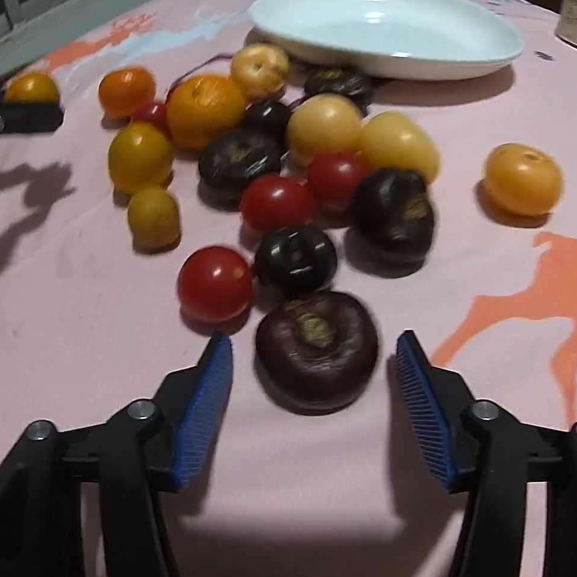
If the red tomato seen at (215,279) and the dark purple-brown fruit seen at (318,344) were accidentally swapped, on which side of the dark purple-brown fruit seen at (318,344) would the red tomato seen at (215,279) then be, right or left?
right
With left and right reversed by mistake, which of the dark purple-brown fruit seen at (318,344) or the red tomato seen at (215,279) would be picked as 'the one on the right'?
the red tomato
